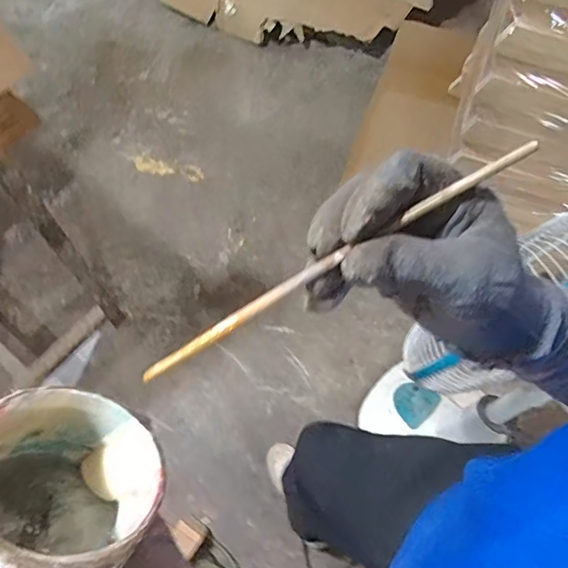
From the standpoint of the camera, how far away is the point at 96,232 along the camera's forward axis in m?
1.537

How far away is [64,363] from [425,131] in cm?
134.7

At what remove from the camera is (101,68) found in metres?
1.822

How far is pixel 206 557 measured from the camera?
1144 millimetres

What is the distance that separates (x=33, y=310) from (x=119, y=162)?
1.753ft

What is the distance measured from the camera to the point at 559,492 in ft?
0.874

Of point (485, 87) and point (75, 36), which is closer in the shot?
point (485, 87)

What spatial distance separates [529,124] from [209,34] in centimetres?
128.1

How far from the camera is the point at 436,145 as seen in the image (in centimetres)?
175.6

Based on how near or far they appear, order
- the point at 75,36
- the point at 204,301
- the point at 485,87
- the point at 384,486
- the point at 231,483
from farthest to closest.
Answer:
the point at 75,36 > the point at 204,301 > the point at 231,483 > the point at 485,87 > the point at 384,486

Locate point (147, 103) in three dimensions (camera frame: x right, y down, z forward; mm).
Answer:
(-469, -618, 1738)

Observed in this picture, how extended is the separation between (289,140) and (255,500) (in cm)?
110.3

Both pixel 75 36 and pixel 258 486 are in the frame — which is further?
pixel 75 36

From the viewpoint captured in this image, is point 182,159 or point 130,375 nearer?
point 130,375

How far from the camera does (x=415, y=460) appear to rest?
0.626 m

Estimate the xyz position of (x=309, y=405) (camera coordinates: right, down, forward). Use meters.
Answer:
(0.066, 0.315, 1.316)

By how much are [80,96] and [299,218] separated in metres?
0.918

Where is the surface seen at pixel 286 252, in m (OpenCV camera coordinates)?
(0.007, -0.096, 1.527)

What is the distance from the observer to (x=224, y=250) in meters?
1.486

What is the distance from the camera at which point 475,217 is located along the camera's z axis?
226 mm

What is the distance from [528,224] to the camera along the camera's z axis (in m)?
1.286

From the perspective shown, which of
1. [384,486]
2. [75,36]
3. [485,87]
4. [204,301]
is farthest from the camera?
[75,36]

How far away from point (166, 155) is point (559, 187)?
1.141 m
